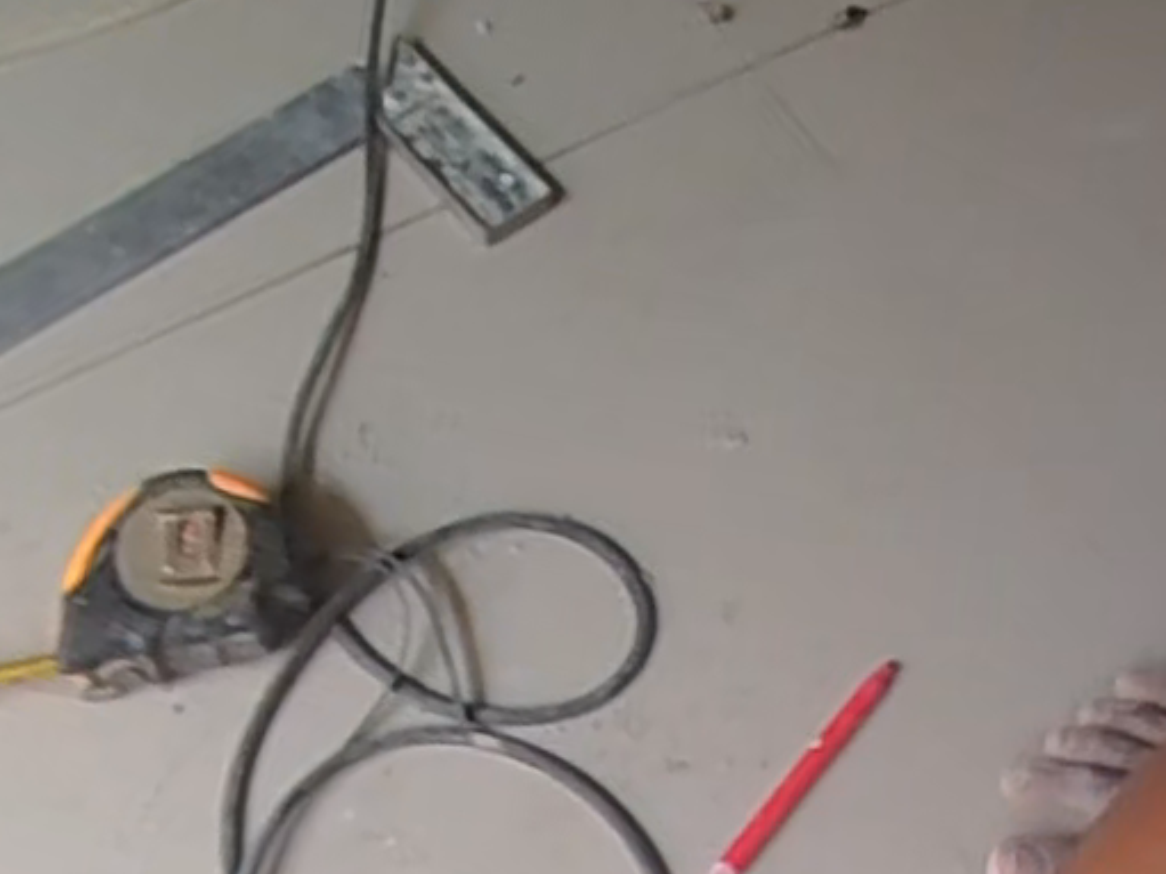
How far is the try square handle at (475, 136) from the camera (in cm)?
72.7
